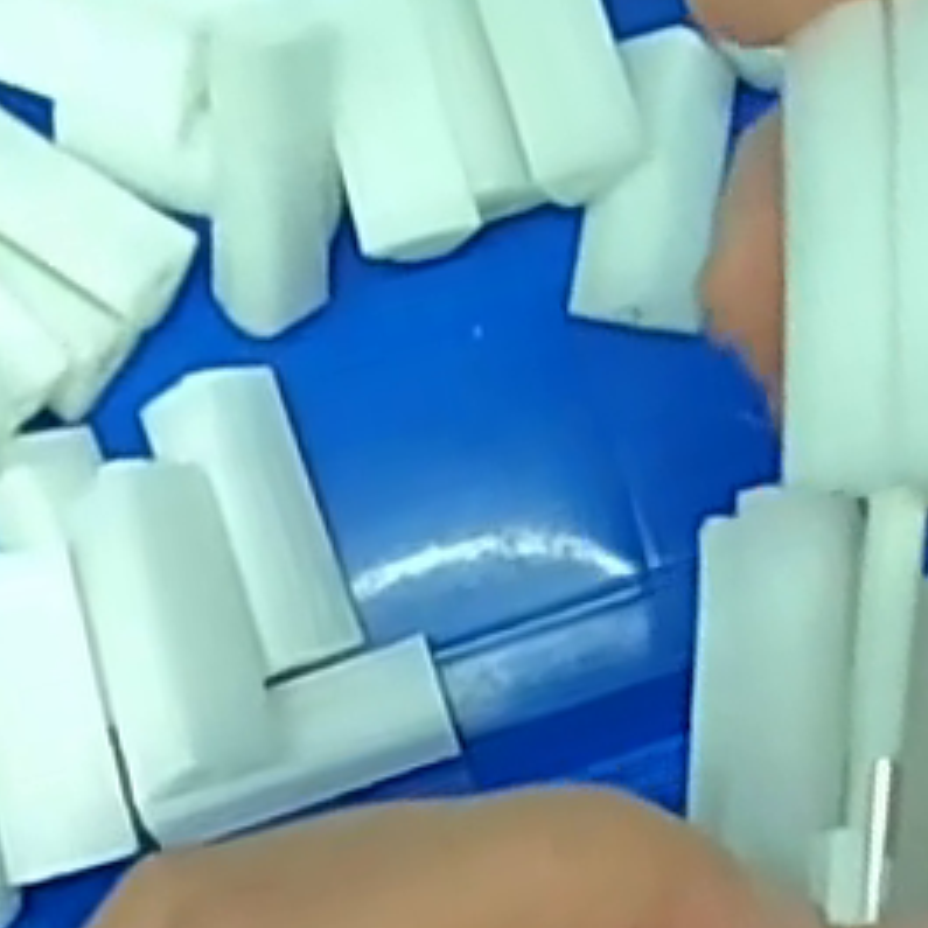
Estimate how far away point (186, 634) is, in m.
0.280
